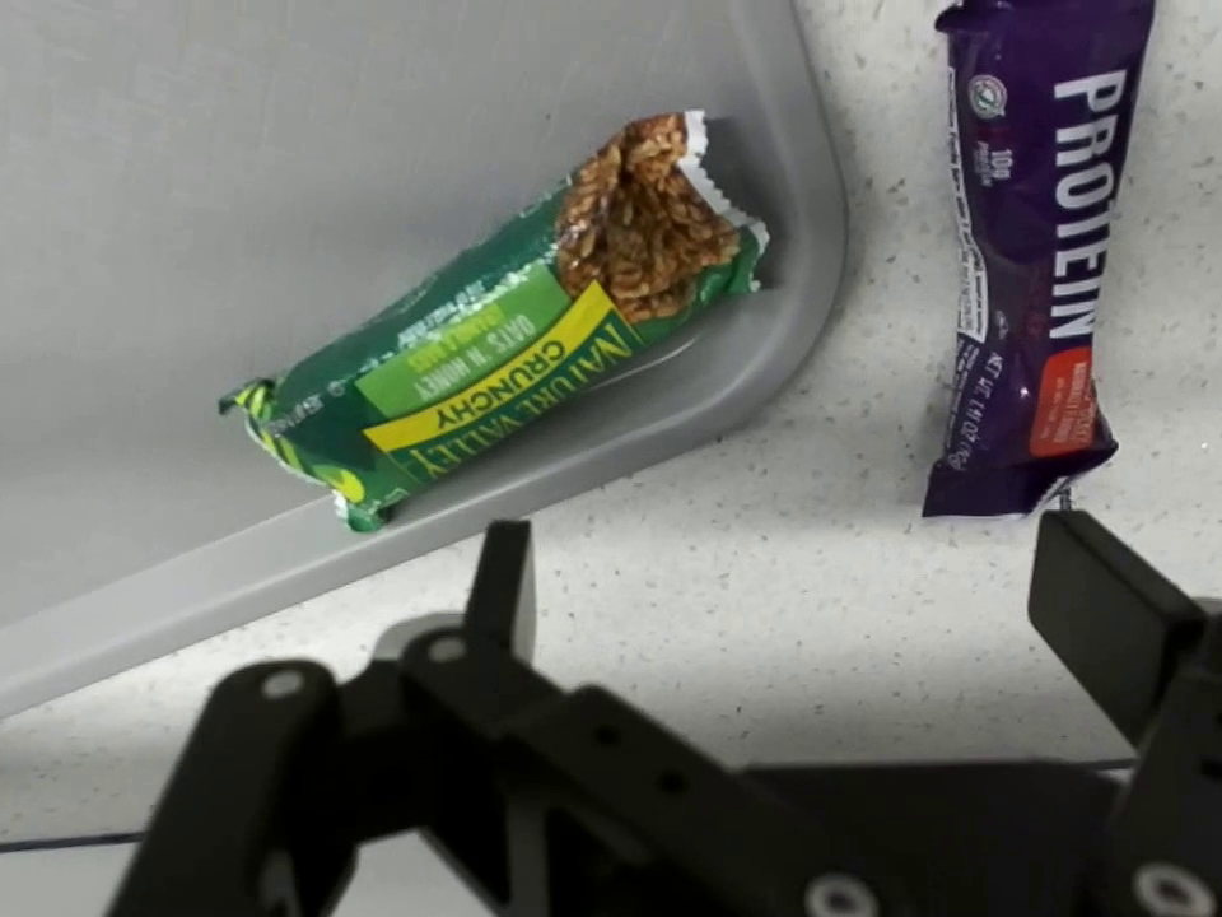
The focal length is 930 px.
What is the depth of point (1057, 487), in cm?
24.6
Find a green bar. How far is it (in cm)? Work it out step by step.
Position in the image: (481, 358)
Edge pixels: (283, 465), (720, 189)
Size in pixels = sqrt((720 - 283)**2 + (465 - 189)**2) = 517 px
Real size ~ 12.3 cm
Distance = focal length * real size / size in pixels = 930 * 12.3 / 517 = 22.1 cm
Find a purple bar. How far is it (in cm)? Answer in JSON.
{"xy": [1039, 254], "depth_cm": 20.1}
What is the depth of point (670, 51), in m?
0.198
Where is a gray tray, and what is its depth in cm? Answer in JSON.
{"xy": [105, 190], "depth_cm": 20.4}
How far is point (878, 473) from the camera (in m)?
0.271
